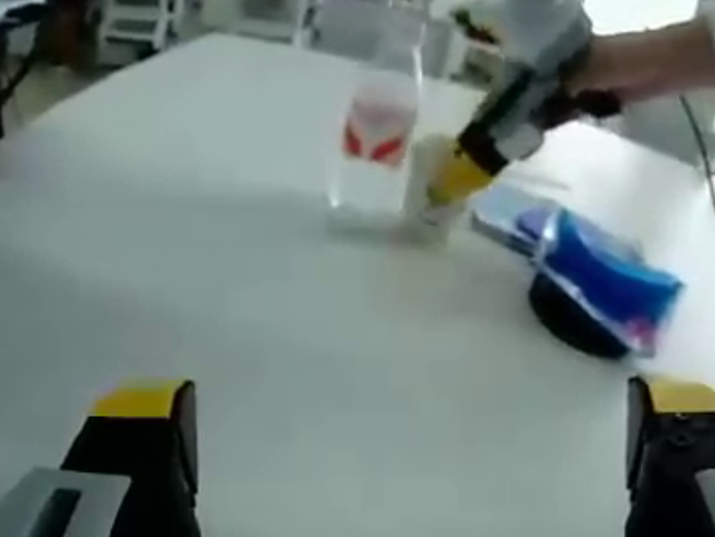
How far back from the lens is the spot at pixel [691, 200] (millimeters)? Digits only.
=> 762
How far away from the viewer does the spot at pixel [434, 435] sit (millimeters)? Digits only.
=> 216
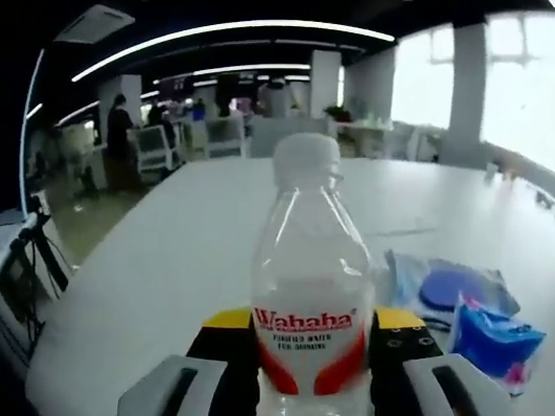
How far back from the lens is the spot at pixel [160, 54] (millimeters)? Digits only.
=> 3707
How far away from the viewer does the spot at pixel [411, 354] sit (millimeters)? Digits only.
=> 55
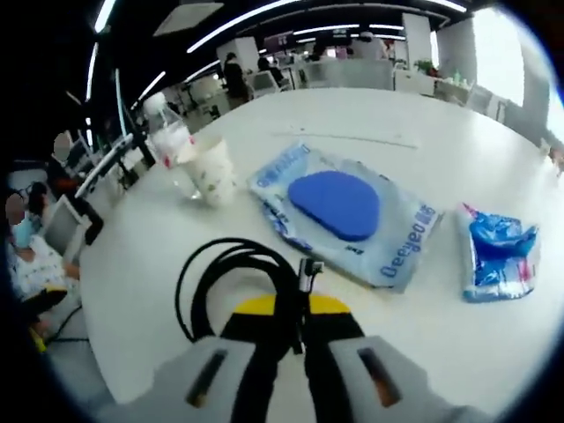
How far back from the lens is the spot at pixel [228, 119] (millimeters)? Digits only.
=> 632
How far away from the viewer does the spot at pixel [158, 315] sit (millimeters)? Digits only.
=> 140
